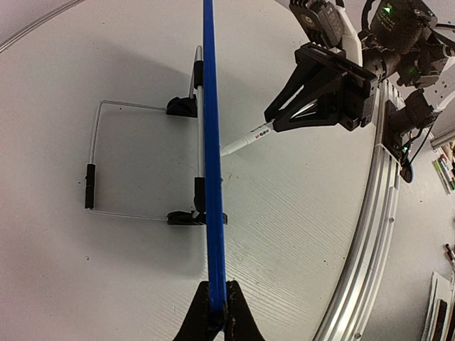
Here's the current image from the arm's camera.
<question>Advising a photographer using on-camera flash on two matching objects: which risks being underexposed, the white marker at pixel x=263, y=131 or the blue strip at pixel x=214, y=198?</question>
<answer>The white marker</answer>
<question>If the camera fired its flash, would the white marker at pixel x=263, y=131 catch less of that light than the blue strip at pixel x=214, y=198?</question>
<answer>Yes</answer>
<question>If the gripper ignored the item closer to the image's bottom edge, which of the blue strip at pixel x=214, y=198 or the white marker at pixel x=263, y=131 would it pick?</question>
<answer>The white marker</answer>
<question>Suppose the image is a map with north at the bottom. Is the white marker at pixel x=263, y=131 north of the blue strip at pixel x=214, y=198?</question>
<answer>No</answer>
